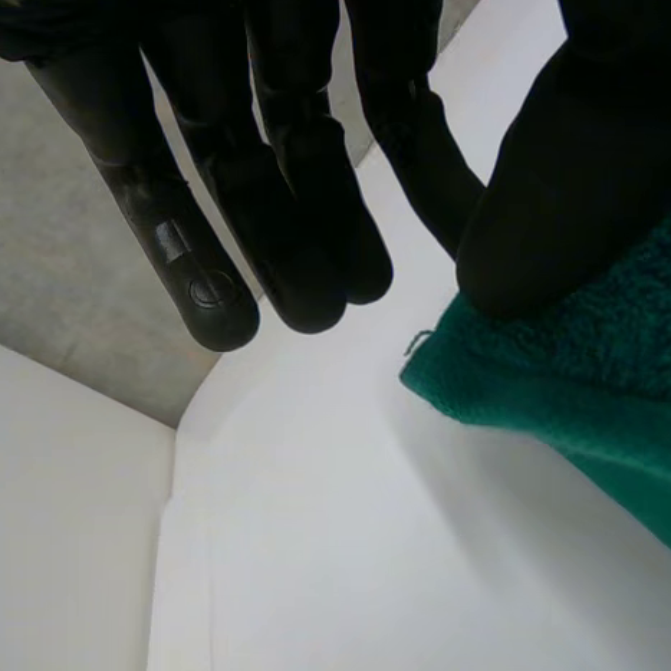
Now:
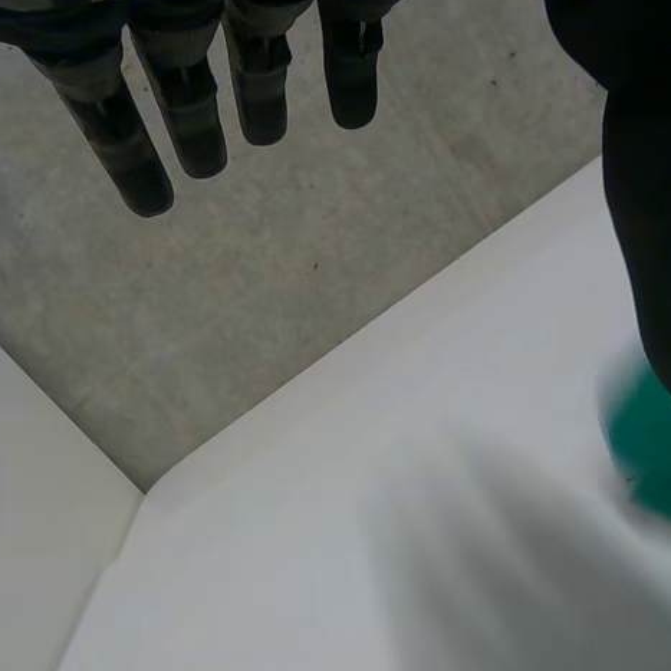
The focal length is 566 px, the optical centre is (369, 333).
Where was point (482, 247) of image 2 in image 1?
[466, 25]
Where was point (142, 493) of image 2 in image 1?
[173, 429]
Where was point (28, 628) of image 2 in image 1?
[99, 602]
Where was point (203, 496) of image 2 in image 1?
[241, 405]
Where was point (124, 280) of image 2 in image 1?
[58, 197]
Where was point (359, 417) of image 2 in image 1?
[398, 248]
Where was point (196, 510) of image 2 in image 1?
[239, 422]
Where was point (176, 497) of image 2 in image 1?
[211, 419]
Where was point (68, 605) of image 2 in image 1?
[136, 565]
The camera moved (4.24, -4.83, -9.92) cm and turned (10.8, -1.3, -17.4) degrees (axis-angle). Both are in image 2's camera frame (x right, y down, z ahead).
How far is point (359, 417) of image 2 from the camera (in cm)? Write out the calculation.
Same point in image 1: (398, 248)
Lens distortion: small
With the camera's turn undone = (398, 248) rotated by (-10.8, 1.3, 17.4) degrees = (418, 368)
Disparity in x = 418 − 359 = 59 px
Pixels from centre = 418 − 369 = 49 px
Depth = (focal length × move right − pixels from centre × move ahead) ÷ disparity = (566 × 4.24 − 49 × (-9.92)) ÷ 59 = (2399.84 − (-486.08)) ÷ 59 = 2885.92 ÷ 59 = 48.9 cm
